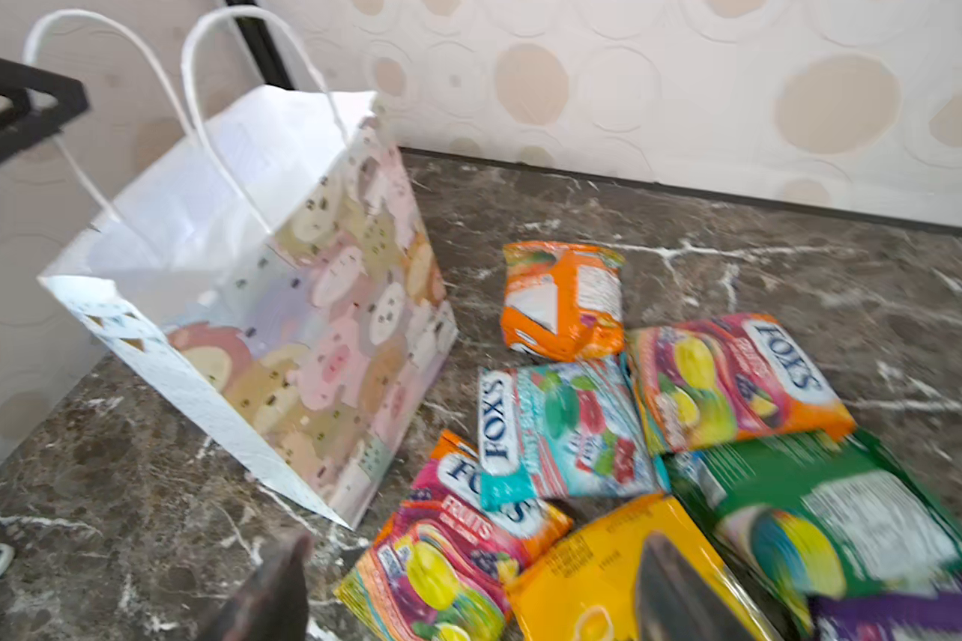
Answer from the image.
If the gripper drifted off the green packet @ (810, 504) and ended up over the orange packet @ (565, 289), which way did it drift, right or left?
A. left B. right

A.

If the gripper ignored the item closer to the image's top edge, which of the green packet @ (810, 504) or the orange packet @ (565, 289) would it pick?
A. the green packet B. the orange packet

A.

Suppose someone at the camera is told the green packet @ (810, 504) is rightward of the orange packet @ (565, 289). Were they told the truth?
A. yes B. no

A.

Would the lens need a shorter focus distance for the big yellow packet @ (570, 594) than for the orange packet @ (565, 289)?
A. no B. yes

B.

